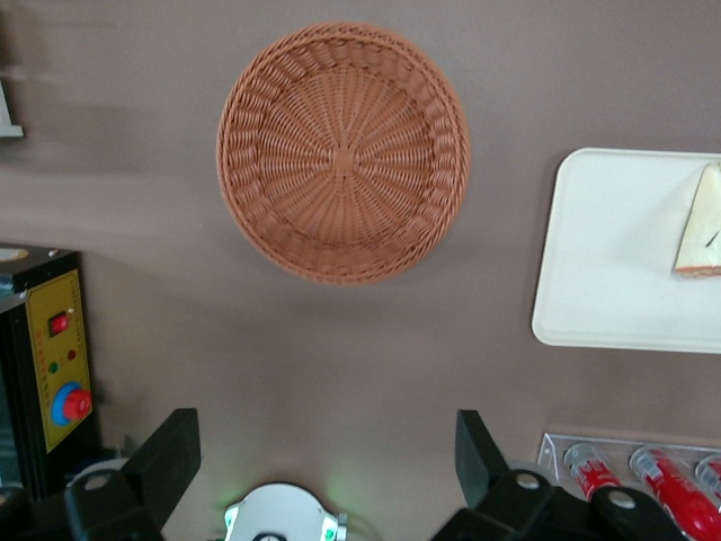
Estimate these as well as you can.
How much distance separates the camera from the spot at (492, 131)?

It's roughly 53.9cm from the lens.

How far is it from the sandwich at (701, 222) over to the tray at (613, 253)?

About 11.0cm apart.

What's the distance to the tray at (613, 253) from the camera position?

It's roughly 57.9cm from the lens.

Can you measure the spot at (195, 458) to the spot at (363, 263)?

Just about 42.7cm.

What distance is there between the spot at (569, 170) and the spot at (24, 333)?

~69.8cm

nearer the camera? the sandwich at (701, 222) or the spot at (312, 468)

It's the sandwich at (701, 222).

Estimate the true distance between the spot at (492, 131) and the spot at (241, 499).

Approximately 69.3cm.

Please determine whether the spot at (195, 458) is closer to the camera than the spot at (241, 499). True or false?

true

